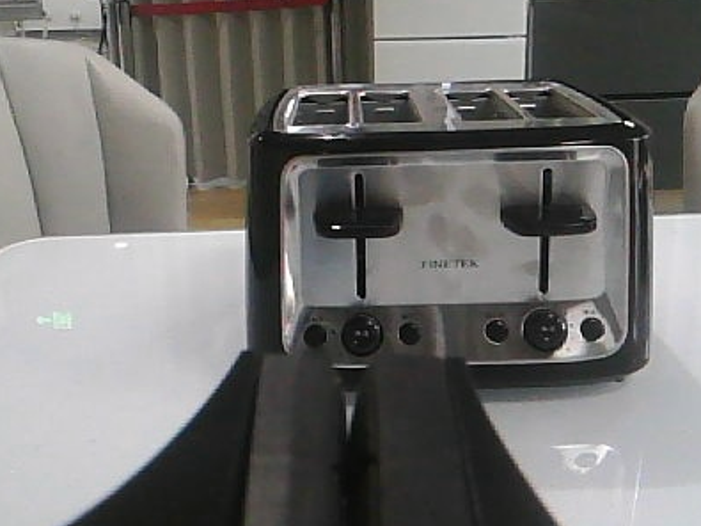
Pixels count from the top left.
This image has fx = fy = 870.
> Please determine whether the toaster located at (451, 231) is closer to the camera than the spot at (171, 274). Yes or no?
Yes.
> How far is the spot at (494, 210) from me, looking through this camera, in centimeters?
About 53.3 centimeters.
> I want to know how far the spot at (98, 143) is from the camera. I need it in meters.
About 1.605 meters.
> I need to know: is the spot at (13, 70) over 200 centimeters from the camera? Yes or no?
No.
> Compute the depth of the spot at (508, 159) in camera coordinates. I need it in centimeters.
About 51.9 centimeters.
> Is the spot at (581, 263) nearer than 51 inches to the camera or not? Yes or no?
Yes.
